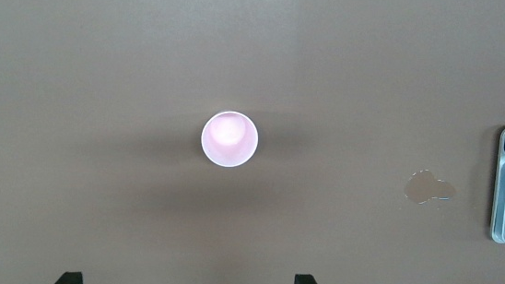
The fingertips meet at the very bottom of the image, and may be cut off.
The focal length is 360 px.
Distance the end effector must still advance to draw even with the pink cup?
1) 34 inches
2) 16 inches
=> 2)
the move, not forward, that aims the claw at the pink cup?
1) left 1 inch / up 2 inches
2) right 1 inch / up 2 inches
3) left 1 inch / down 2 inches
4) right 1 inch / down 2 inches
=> 2)
